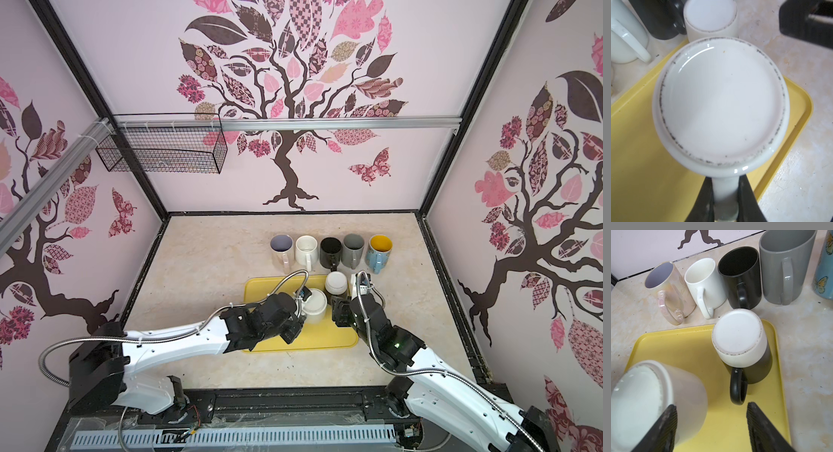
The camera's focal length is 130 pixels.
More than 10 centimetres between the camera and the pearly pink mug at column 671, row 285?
yes
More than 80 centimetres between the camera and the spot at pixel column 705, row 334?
no
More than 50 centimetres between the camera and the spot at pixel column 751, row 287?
no
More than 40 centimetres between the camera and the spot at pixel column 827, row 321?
no
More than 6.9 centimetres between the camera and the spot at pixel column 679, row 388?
yes
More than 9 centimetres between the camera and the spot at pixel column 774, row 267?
yes
